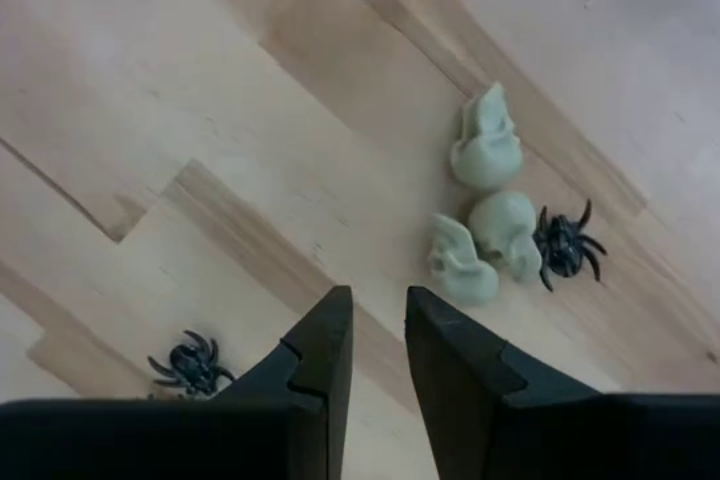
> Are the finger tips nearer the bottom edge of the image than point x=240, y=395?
No.
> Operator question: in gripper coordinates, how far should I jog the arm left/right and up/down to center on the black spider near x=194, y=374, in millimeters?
You'd move 68 mm left and 48 mm down.
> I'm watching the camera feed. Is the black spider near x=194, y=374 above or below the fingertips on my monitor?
The black spider near x=194, y=374 appears below the fingertips in the photo.
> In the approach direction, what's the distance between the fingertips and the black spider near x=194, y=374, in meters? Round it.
About 0.04 m.
